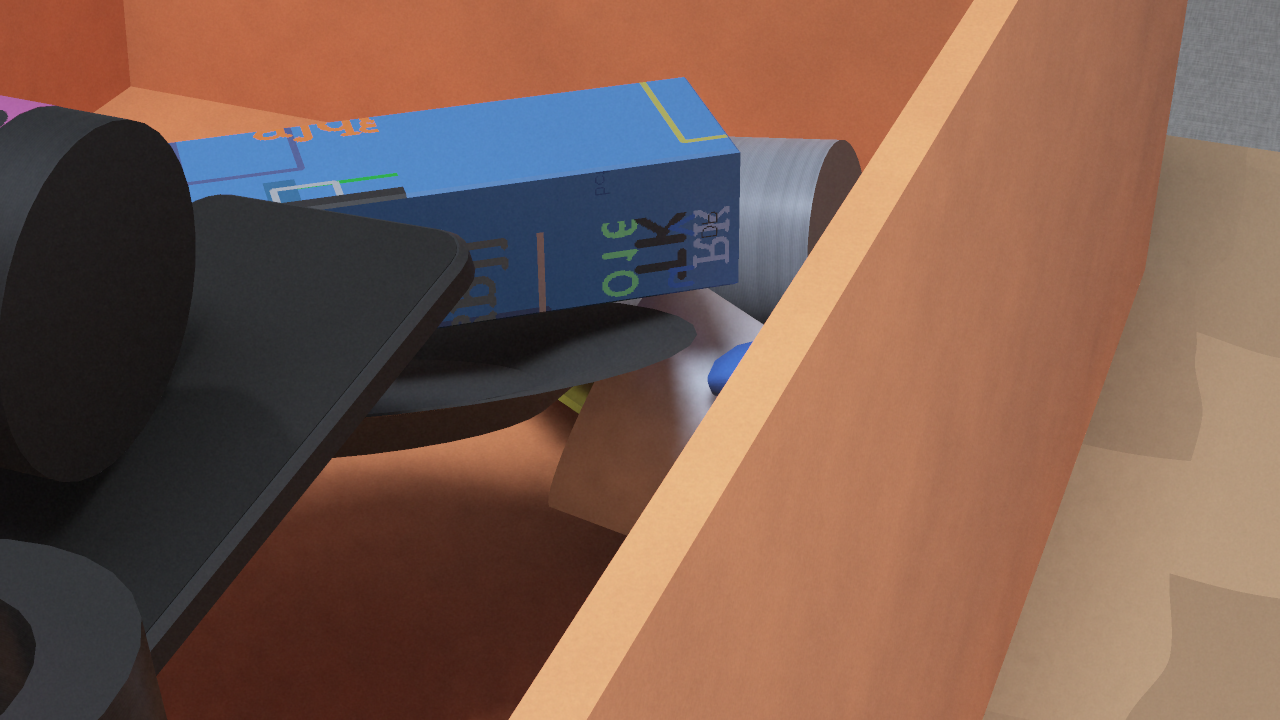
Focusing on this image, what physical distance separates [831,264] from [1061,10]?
167 mm

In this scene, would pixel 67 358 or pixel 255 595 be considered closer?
pixel 67 358

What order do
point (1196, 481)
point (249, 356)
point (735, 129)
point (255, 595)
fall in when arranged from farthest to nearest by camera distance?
point (735, 129), point (1196, 481), point (255, 595), point (249, 356)

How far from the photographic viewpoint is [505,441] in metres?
0.68

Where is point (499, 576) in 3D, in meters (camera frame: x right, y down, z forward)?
(-0.038, 0.058, 0.621)

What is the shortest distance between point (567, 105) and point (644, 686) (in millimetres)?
323

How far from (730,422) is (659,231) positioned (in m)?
0.26

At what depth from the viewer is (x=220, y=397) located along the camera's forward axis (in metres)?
0.44

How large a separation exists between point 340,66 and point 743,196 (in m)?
0.28

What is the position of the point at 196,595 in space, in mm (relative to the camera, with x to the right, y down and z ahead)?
(-77, 41, 399)

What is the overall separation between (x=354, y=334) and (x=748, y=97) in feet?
1.27

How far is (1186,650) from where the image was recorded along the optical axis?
607 millimetres

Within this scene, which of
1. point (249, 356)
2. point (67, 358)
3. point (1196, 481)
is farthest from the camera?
point (1196, 481)

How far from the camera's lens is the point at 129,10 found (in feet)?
2.88

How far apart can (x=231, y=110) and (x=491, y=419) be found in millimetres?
420

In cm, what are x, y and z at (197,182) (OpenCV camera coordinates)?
(-10.0, -4.0, 52.3)

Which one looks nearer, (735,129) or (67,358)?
(67,358)

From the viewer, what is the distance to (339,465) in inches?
26.22

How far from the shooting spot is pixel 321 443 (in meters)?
0.42

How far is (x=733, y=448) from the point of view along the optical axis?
273 millimetres

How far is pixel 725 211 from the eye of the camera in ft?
1.78

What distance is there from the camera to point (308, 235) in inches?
18.57
